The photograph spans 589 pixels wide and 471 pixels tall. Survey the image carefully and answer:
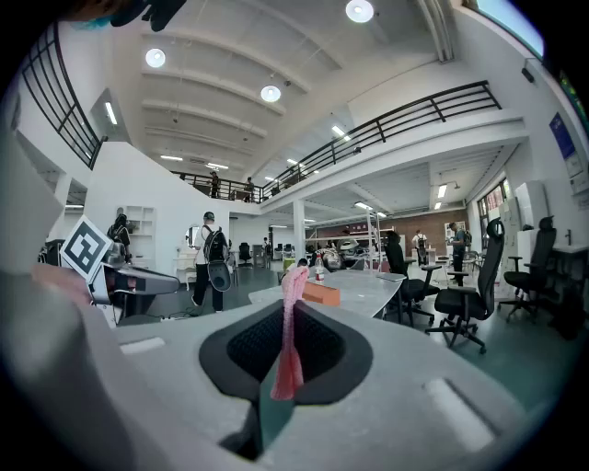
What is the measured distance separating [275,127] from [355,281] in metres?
6.109

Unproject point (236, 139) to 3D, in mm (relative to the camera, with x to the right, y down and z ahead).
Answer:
(-2366, -3992, 5137)

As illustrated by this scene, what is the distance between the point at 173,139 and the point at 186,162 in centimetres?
117.1

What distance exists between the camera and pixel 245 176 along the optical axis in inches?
255.53

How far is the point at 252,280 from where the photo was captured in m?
3.887

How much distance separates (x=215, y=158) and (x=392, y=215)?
833.5 cm

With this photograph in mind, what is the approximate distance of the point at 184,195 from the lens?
2.973 metres

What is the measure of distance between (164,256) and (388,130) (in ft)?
18.723

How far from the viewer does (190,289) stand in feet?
8.599

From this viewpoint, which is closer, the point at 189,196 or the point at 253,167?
the point at 189,196

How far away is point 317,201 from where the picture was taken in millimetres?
5029

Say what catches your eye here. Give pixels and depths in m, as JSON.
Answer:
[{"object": "box", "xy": [322, 293], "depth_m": 0.642}, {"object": "cloth", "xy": [292, 327], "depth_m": 0.096}]

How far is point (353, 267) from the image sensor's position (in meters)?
1.539

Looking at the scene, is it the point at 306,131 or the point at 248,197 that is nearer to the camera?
the point at 306,131

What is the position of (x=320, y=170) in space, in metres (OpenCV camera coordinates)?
(0.838, -1.730, 3.701)

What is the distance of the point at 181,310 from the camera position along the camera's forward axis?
1713 millimetres

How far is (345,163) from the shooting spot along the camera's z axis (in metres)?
2.804

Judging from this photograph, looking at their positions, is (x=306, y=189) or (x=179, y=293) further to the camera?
(x=306, y=189)
